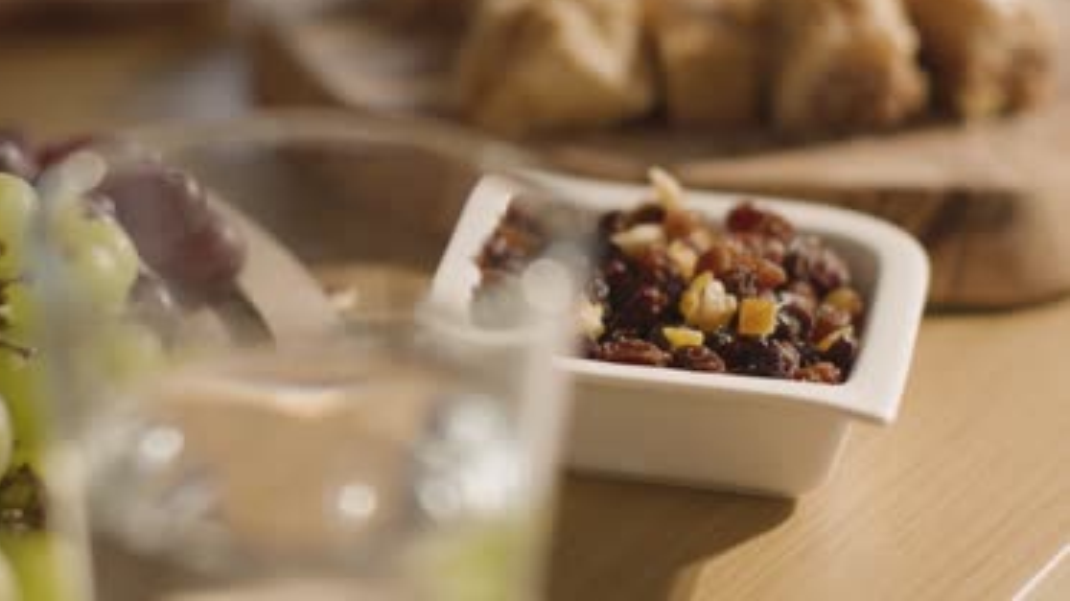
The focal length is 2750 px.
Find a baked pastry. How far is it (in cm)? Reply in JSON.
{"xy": [841, 33], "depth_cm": 67.5}
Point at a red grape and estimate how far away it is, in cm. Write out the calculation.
Location: (176, 228)
Endpoints: (119, 171), (231, 286)
Span in the image = √((231 - 119)² + (286 - 171)²) = 161 px
True span ≈ 2.9 cm
Distance = focal length × true span / span in the image = 2750 × 2.9 / 161 = 49.5 cm
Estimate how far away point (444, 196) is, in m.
0.501
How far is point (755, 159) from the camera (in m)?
0.673
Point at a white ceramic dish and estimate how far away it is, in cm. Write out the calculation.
Location: (726, 401)
Endpoints: (432, 297), (904, 383)
Span in the image = √((904 - 432)² + (383 - 297)²) = 480 px
True span ≈ 9.2 cm
Distance = focal length × true span / span in the image = 2750 × 9.2 / 480 = 52.7 cm
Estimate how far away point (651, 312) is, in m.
0.534
